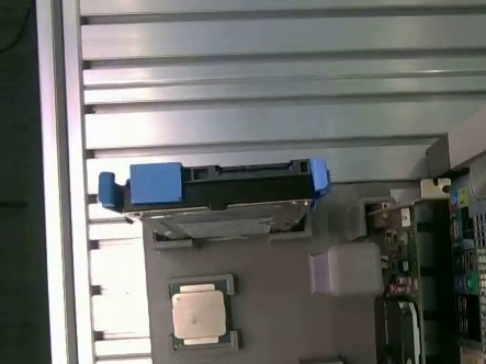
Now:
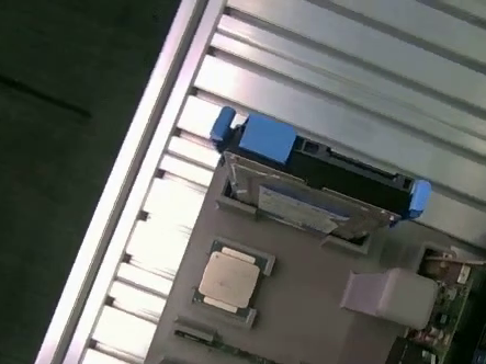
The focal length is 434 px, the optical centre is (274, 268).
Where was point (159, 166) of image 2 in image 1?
[89, 237]
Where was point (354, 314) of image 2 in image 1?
[327, 294]
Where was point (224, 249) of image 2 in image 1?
[182, 288]
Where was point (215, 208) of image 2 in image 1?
[157, 255]
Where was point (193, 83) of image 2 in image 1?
[85, 147]
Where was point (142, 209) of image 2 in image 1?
[91, 285]
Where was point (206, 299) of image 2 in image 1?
[186, 341]
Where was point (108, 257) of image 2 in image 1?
[80, 341]
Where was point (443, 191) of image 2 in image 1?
[362, 142]
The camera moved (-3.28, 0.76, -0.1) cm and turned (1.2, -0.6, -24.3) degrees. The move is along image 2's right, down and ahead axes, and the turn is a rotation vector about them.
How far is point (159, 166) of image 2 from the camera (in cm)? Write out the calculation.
Match in image 1: (89, 237)
Lens distortion: small
Corrected for the turn = (89, 237) rotated by (-1.2, 0.6, 24.3) degrees = (122, 174)
Parallax in x = 122 − 159 = -37 px
Pixels from centre = 122 − 274 = -152 px
Depth = (focal length × move right − pixels from centre × move ahead) ÷ parallax = (434 × (-3.28) − (-152) × (-0.1)) ÷ (-37) = (-1423.52 − 15.2) ÷ (-37) = -1438.72 ÷ (-37) = 38.9 cm
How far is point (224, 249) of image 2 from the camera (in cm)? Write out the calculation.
Match in image 1: (182, 288)
Lens distortion: small
Corrected for the turn = (182, 288) rotated by (-1.2, 0.6, 24.3) degrees = (185, 258)
Parallax in x = 185 − 224 = -39 px
Pixels from centre = 185 − 274 = -89 px
Depth = (focal length × move right − pixels from centre × move ahead) ÷ parallax = (434 × (-3.28) − (-89) × (-0.1)) ÷ (-39) = (-1423.52 − 8.9) ÷ (-39) = -1432.42 ÷ (-39) = 36.7 cm
